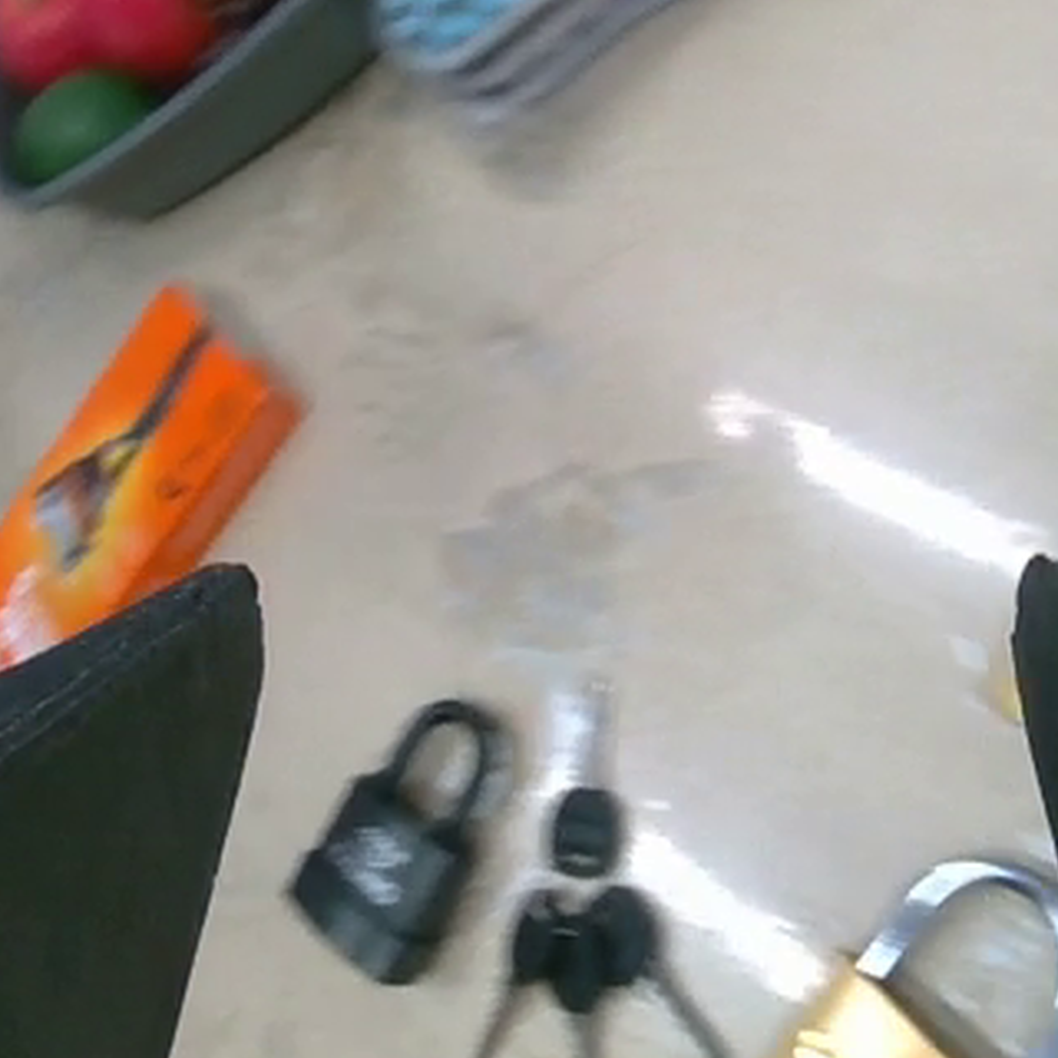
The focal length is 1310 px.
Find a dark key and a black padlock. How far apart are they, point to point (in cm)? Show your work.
Dark key: pixel (576, 976), depth ≈ 39.9 cm
Black padlock: pixel (378, 891), depth ≈ 42.4 cm
Gap across the image ≈ 6.8 cm
Depth gap = 42.4 - 39.9 = 2.5 cm
Total distance = √(gap across the image² + depth gap²) = √(6.8² + 2.5²) = 7.2 cm
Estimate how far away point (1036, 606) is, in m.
0.14
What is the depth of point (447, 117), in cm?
55.0
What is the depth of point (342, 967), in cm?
45.5
